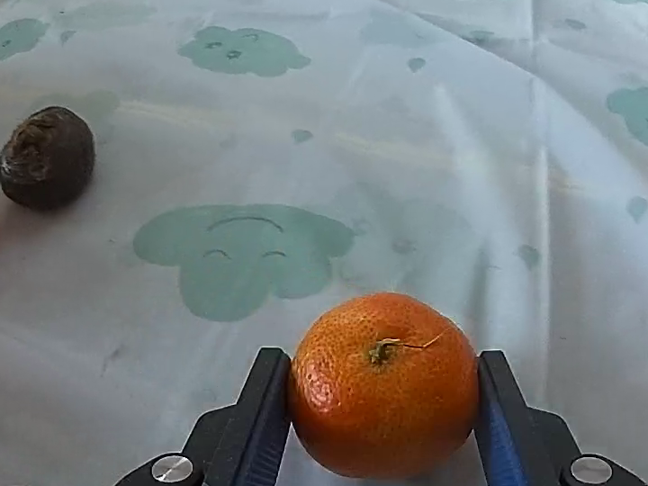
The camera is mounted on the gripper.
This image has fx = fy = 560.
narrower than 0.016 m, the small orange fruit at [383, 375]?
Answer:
No
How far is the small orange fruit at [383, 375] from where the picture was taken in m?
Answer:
0.099
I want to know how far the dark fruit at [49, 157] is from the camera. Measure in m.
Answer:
0.168
